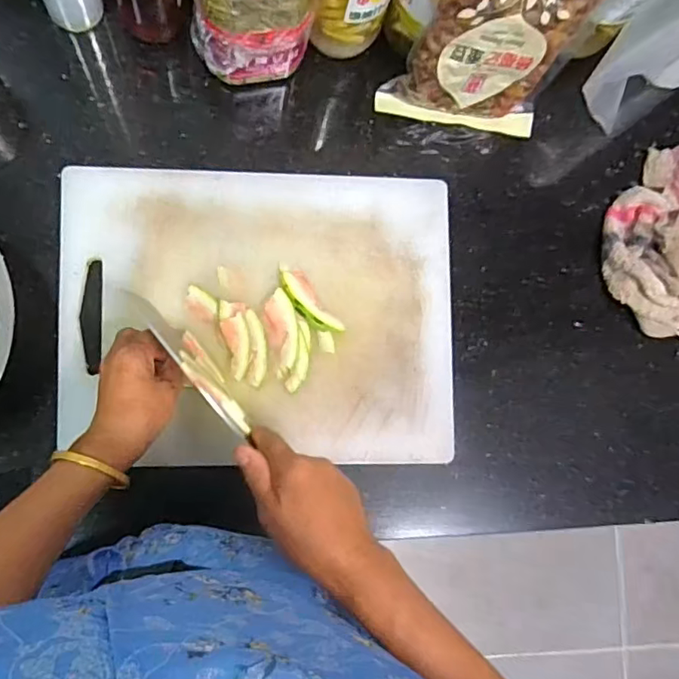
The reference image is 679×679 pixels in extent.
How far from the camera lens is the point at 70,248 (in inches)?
20.45

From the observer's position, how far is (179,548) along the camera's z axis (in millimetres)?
383

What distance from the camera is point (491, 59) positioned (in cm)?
57.8

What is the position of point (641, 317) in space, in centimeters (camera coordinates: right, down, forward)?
(31.5, -1.8, 63.7)

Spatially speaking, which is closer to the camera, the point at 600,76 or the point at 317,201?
the point at 317,201

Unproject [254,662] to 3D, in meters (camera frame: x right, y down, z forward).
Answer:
(-0.028, 0.107, 0.170)

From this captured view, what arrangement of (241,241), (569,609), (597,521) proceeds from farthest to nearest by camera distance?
1. (569,609)
2. (597,521)
3. (241,241)

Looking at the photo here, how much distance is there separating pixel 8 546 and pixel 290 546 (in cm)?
17.9

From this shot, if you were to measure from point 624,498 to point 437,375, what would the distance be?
250 millimetres

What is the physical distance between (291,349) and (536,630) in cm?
127.2

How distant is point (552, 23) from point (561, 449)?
406 mm

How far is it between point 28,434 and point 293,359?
270mm

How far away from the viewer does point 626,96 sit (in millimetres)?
731

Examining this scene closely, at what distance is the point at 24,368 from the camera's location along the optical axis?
521mm

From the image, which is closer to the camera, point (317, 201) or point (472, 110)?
point (317, 201)

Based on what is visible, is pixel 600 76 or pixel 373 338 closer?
pixel 373 338

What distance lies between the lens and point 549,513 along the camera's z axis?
1.971ft

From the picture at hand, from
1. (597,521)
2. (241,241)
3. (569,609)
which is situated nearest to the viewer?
(241,241)

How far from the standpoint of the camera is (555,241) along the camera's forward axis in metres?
0.646

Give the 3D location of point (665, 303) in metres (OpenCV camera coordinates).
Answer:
(0.333, -0.032, 0.629)

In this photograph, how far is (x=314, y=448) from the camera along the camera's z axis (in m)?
0.535

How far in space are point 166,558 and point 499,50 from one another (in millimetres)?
535

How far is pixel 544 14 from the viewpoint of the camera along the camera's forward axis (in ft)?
1.778
